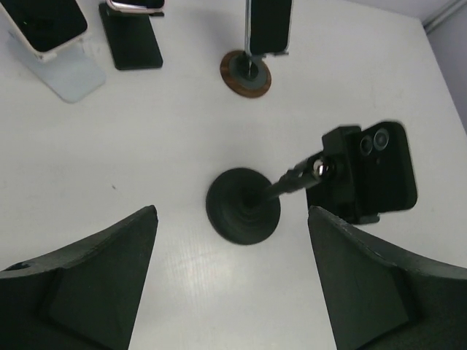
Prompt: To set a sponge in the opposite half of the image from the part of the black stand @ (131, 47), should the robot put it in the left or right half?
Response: Right

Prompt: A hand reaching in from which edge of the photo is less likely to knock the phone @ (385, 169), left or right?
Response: Left

